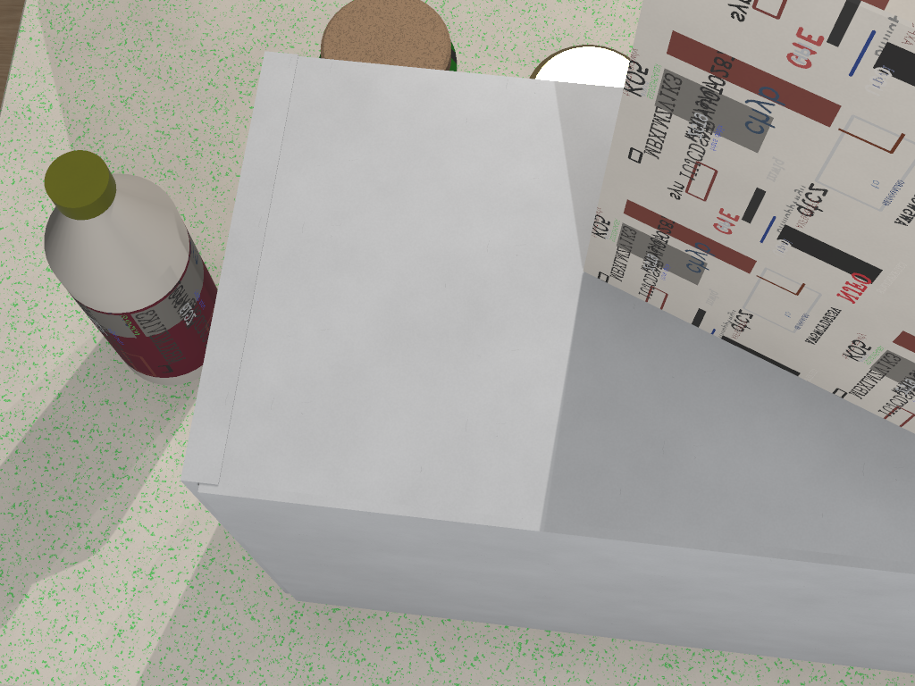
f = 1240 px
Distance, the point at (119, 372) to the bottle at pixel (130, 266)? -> About 16.3 cm
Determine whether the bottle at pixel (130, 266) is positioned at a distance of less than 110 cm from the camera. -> Yes
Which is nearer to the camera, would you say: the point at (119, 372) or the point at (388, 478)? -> The point at (388, 478)
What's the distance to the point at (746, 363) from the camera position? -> About 46.8 cm
